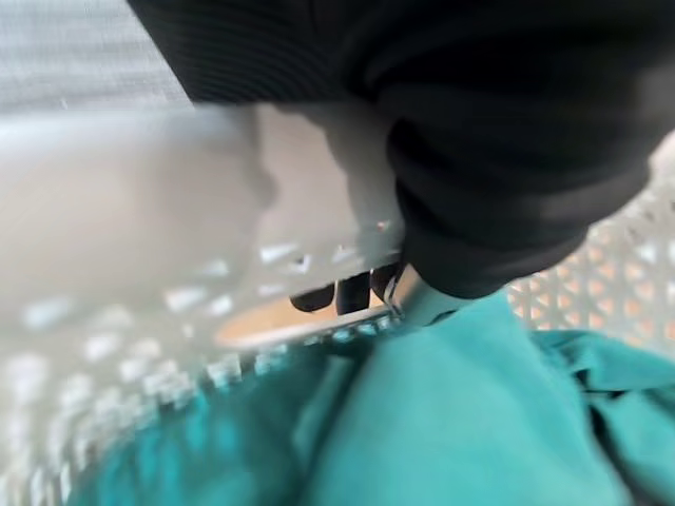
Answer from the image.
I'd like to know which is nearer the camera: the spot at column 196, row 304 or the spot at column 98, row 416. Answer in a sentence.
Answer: The spot at column 196, row 304 is nearer the lens.
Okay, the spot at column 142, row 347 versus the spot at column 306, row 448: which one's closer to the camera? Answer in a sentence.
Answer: The spot at column 142, row 347 is nearer the lens.
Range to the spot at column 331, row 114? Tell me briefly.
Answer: Looks like 6.1 cm.
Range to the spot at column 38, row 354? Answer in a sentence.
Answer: Its depth is about 5.4 cm.
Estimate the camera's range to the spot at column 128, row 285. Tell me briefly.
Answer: About 5.2 cm from the camera.
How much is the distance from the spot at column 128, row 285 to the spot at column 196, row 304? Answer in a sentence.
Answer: The distance is about 1.2 cm.
